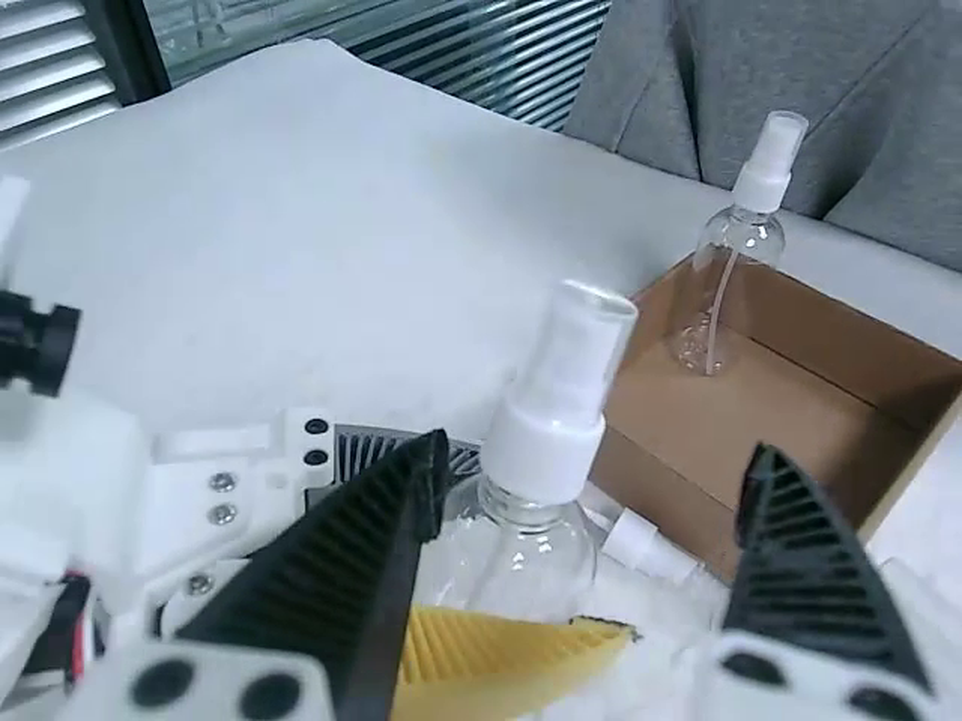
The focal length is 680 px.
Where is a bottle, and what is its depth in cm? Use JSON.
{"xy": [746, 233], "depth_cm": 35.3}
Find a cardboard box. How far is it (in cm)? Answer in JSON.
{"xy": [822, 382], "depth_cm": 40.1}
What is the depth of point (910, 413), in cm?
36.8
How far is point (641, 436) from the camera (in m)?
0.37
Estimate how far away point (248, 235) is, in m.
0.51
